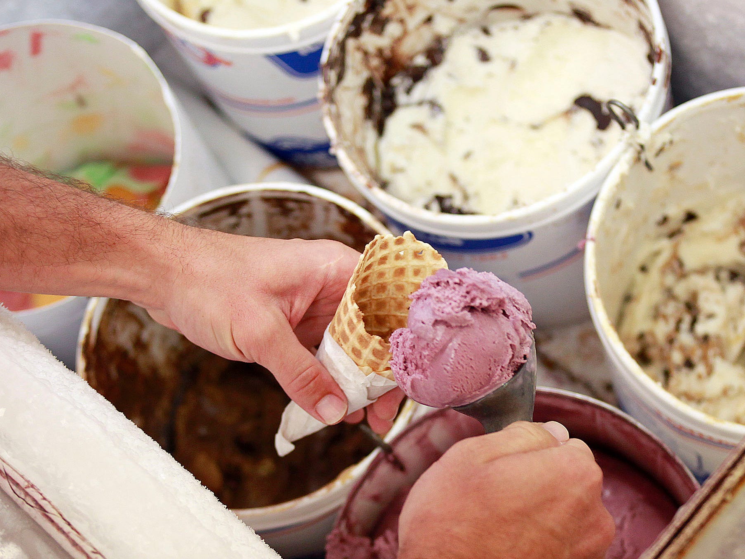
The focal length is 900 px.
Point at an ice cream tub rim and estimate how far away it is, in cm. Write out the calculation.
Location: (346, 476)
Edges: (221, 188), (316, 517)
Span in pixels = √((316 - 221)² + (517 - 188)²) = 342 px
Real span ≈ 22.6 cm
Depth = focal length × real span / span in pixels = 900 × 22.6 / 342 = 59.5 cm
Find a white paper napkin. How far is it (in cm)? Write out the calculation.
Location: (346, 381)
Edges: (275, 445), (359, 368)
Span in pixels = √((359 - 275)² + (445 - 368)²) = 114 px
Real span ≈ 6.1 cm
Depth = focal length × real span / span in pixels = 900 × 6.1 / 114 = 48.2 cm
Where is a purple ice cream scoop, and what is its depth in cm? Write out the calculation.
Location: (461, 337)
Edges: (402, 390), (516, 289)
Span in pixels = √((516 - 402)² + (390 - 289)²) = 152 px
Real span ≈ 6.8 cm
Depth = focal length × real span / span in pixels = 900 × 6.8 / 152 = 40.3 cm
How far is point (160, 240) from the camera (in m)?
0.517
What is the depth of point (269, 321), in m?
0.500
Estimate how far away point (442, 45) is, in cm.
77.8
